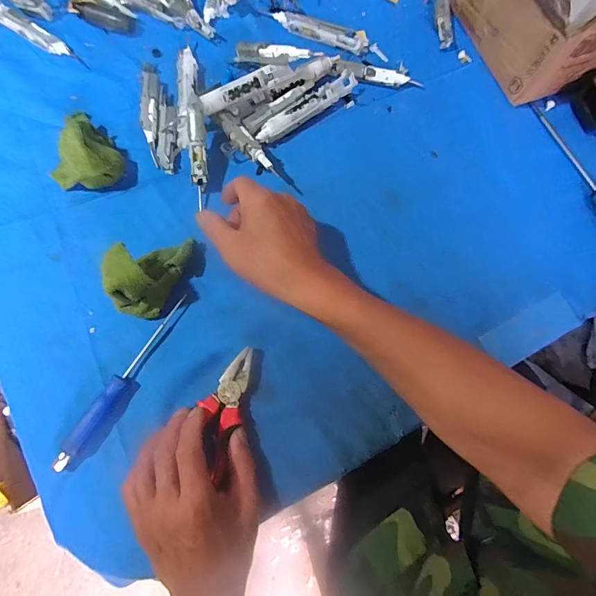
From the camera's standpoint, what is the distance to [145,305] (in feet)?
1.260

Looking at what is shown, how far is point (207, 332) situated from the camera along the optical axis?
1.315 feet

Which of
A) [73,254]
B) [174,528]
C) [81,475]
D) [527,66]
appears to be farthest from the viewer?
[527,66]

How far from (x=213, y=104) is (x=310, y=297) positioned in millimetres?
265

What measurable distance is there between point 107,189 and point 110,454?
278mm

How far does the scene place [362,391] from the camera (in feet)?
1.264

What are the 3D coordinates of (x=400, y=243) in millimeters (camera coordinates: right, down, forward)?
(116, -61, 442)

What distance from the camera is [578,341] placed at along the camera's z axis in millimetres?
946

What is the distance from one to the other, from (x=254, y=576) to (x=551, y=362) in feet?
2.886

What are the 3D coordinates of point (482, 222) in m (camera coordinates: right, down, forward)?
(0.212, -0.087, 0.450)

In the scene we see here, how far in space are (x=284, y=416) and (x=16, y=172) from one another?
1.300ft

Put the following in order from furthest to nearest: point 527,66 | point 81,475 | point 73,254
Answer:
point 527,66 → point 73,254 → point 81,475

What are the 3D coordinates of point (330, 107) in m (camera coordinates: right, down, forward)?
(0.040, -0.232, 0.475)

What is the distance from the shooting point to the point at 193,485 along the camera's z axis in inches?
11.79

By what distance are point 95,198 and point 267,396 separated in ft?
0.946

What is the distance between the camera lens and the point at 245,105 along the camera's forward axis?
462 millimetres

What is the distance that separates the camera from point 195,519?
289 millimetres

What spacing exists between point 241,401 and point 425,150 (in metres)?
0.359

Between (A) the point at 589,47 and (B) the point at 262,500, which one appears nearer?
(B) the point at 262,500

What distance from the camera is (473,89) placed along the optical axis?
0.502 metres

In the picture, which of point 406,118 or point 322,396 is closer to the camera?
point 322,396

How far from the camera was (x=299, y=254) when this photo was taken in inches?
13.13

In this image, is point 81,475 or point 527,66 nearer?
point 81,475
